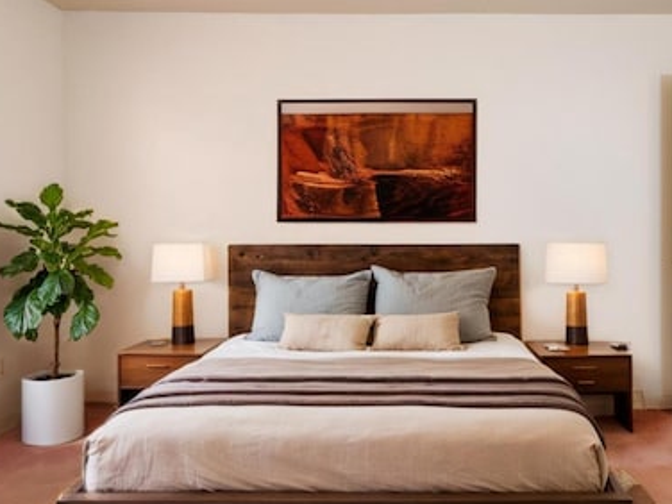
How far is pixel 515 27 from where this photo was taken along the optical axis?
381cm

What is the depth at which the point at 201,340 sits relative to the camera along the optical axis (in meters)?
3.91

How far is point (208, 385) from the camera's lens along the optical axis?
7.61 feet

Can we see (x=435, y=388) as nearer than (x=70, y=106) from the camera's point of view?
Yes

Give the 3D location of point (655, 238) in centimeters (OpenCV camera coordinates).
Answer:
(208, -9, 379)

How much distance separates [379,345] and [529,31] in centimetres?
228

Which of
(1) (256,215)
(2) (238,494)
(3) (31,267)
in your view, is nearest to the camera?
(2) (238,494)

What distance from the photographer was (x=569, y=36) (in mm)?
3788

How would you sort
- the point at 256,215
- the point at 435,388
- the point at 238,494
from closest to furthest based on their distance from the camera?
1. the point at 238,494
2. the point at 435,388
3. the point at 256,215

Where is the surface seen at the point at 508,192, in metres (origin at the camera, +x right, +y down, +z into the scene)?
(1.13, -0.39, 3.86)

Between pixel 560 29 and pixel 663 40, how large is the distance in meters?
0.68

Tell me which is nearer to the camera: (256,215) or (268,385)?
(268,385)

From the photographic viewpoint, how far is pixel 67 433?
11.4ft

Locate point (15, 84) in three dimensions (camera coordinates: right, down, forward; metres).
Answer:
(-1.88, -0.99, 3.65)

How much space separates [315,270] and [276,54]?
1433mm

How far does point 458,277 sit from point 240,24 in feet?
7.09

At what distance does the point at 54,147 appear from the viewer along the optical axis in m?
4.00

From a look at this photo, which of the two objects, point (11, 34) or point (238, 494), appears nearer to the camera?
point (238, 494)

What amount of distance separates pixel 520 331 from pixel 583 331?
40 cm

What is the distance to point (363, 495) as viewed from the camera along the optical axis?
71.8 inches

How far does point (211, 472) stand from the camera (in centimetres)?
190

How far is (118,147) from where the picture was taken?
159 inches

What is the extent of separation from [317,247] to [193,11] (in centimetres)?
174
